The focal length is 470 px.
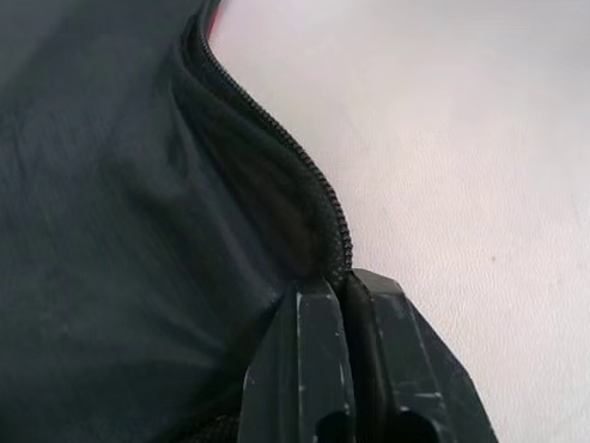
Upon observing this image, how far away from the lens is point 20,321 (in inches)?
4.14

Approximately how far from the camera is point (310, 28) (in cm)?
17.0

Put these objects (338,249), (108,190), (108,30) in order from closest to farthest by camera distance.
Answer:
(338,249) → (108,190) → (108,30)

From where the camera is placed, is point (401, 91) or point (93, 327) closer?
point (93, 327)

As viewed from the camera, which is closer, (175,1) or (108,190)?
(108,190)

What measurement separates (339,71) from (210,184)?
63 mm

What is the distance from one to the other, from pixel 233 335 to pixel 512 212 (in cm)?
7.7

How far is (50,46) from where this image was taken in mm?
164

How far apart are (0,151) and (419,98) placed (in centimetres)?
12.4

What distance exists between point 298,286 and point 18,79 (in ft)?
0.424

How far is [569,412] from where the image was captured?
0.094 meters

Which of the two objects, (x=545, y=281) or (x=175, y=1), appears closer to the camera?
(x=545, y=281)

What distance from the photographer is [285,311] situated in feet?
0.246

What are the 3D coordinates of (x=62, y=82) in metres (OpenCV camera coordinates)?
(-0.075, -0.045, 0.154)

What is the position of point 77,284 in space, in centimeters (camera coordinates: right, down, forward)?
(-5.2, 1.5, 11.1)

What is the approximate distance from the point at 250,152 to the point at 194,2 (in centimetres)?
8.6

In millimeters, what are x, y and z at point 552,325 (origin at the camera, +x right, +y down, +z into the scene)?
(58, 23, 104)

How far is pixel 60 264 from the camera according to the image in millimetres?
115

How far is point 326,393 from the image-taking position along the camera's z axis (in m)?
0.061

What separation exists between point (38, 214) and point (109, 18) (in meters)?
0.087

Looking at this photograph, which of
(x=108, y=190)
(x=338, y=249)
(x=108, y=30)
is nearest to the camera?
(x=338, y=249)

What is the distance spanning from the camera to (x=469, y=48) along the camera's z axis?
0.157 meters

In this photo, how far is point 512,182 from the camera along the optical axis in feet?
0.414
